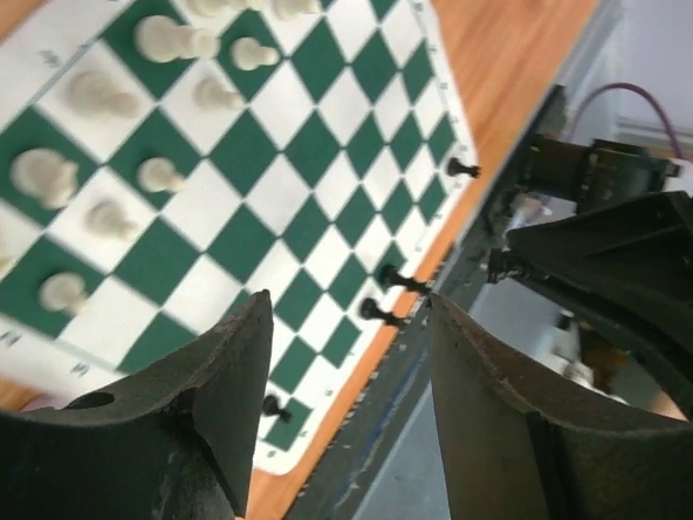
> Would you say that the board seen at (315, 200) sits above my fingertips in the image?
yes
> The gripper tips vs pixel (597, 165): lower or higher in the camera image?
lower
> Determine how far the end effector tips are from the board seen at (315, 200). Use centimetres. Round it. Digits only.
19
